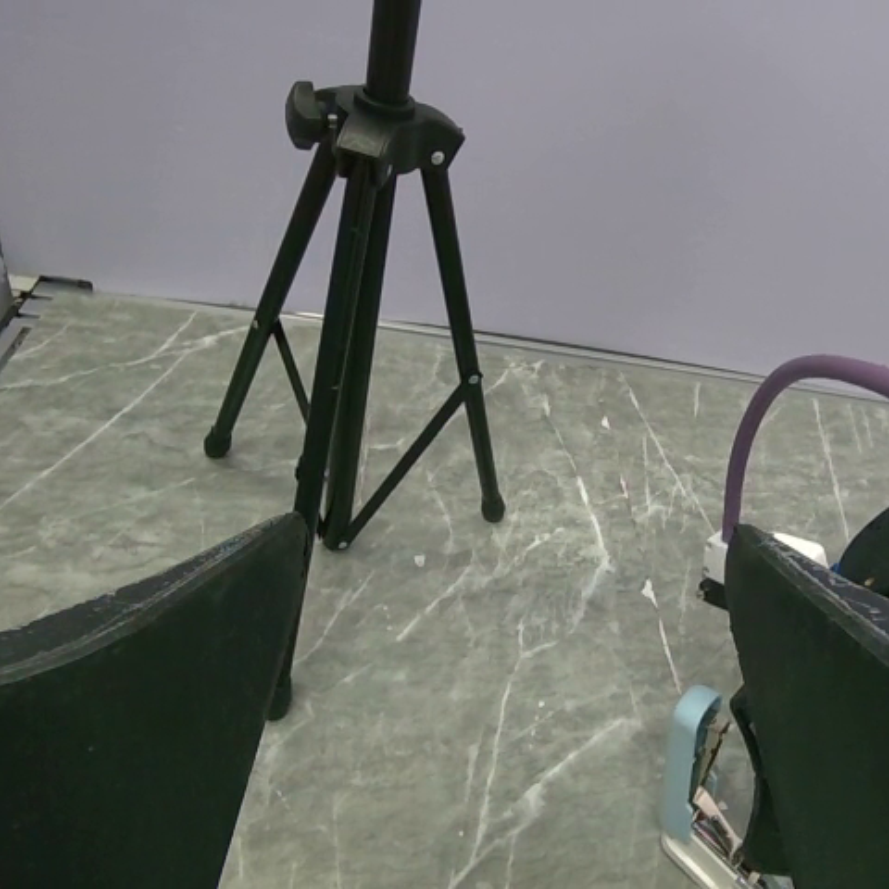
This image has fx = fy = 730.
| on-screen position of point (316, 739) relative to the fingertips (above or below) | Below. |
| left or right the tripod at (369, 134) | Left. |
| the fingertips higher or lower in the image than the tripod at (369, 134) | Lower. |
